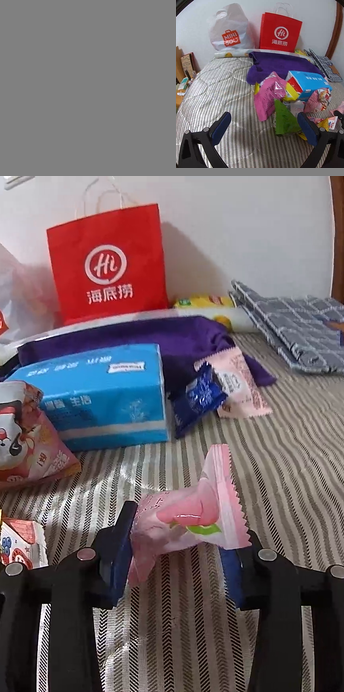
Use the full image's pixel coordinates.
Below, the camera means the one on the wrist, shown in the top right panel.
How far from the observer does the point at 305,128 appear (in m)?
0.073

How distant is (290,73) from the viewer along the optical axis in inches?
8.80

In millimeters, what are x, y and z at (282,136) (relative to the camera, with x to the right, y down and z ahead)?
(45, 106, 132)

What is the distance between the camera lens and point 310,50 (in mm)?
458

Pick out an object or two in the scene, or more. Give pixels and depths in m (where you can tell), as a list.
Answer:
- white Miniso plastic bag (229, 30): 0.311 m
- large pink bag (268, 97): 0.154 m
- blue box (308, 82): 0.183 m
- green triangular snack bag (284, 120): 0.103 m
- red paper bag (280, 31): 0.376 m
- wooden nightstand (178, 98)

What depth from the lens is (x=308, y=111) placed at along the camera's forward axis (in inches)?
6.35

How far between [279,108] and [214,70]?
1.006ft

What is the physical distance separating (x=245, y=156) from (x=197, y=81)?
294 mm

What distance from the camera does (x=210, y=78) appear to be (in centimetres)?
25.6

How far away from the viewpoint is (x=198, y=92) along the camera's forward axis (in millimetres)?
199

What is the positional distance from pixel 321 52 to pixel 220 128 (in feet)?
2.934

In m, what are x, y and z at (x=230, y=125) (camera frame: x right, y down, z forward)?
(-0.063, 0.085, 0.142)

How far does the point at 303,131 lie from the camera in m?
0.076

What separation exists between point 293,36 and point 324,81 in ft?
1.117

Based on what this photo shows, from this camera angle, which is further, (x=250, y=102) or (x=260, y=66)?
(x=260, y=66)

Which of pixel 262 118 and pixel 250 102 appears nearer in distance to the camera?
pixel 262 118

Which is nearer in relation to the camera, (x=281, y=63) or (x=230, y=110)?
(x=230, y=110)

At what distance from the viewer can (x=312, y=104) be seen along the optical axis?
0.158 metres
